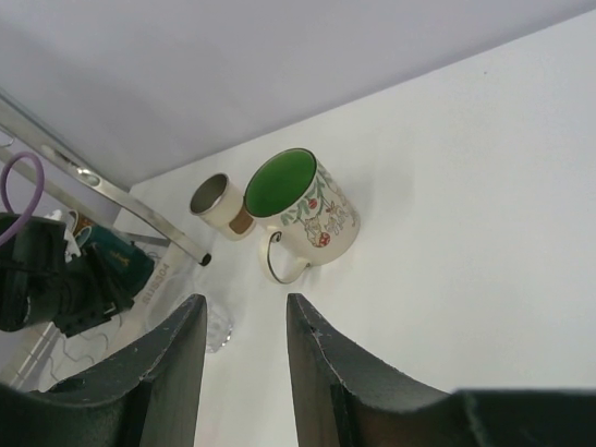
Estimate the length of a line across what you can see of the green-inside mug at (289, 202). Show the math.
Real size ≈ 14.3 cm
Edge pixels: (268, 161), (322, 264)
Size in pixels = √((322 − 268)² + (264 − 161)²) = 116 px
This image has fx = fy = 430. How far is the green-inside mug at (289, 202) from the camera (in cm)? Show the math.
Depth = focal length × real size / size in pixels = 430 × 14.3 / 116 = 53.0 cm
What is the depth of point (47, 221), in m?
0.442
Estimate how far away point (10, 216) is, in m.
0.427
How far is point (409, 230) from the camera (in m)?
0.480
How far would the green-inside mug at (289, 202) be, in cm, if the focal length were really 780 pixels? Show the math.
Depth = focal length × real size / size in pixels = 780 × 14.3 / 116 = 96.2 cm
